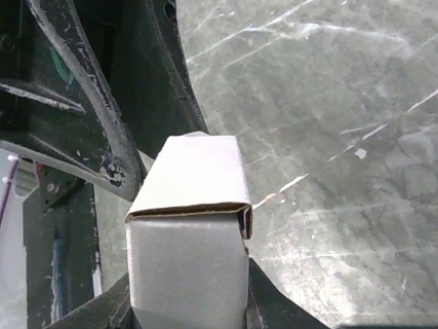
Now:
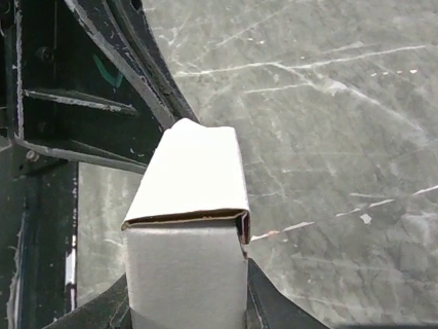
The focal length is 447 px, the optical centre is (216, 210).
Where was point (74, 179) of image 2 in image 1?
[91, 199]
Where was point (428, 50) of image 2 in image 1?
out of view
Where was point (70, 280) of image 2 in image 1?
[98, 295]
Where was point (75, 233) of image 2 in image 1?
[97, 250]
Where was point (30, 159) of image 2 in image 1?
[52, 192]
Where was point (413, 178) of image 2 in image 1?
[404, 94]
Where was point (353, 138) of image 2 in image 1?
[334, 74]
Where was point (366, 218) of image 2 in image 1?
[361, 153]
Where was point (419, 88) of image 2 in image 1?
out of view
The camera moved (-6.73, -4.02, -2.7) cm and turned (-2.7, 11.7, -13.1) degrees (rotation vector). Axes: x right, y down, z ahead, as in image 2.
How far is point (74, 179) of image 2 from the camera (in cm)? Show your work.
Same point in image 1: (91, 199)
Lens distortion: small
Corrected for the turn = (91, 199) rotated by (2.7, -11.7, 13.1) degrees = (-6, 135)
Disparity in x = -6 − 74 = -80 px
Pixels from centre = -6 − 216 = -222 px
Depth = (focal length × move right − pixels from centre × move ahead) ÷ disparity = (447 × (-6.73) − (-222) × (-2.7)) ÷ (-80) = (-3008.31 − 599.4) ÷ (-80) = -3607.71 ÷ (-80) = 45.1 cm
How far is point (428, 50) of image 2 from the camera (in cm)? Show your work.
Same point in image 1: out of view, so can't triangulate
Estimated depth ≈ 35.2 cm
